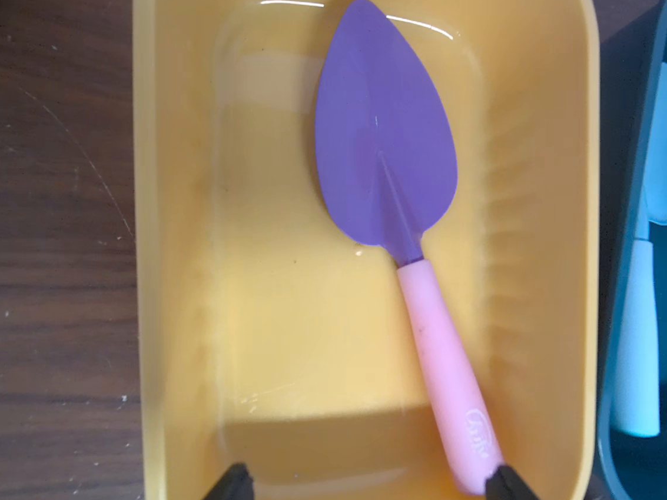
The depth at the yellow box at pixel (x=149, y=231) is 11.9 cm.
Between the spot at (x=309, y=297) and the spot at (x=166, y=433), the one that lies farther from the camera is the spot at (x=309, y=297).
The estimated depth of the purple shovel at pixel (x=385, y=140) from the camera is 18.5 cm.
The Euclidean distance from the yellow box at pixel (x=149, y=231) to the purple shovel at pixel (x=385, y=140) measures 11.1 cm.
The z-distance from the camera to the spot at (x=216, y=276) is 18.6 cm.
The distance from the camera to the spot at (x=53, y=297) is 17.6 cm.
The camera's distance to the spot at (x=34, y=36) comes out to 16.9 cm.
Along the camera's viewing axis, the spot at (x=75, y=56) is 17.3 cm out.
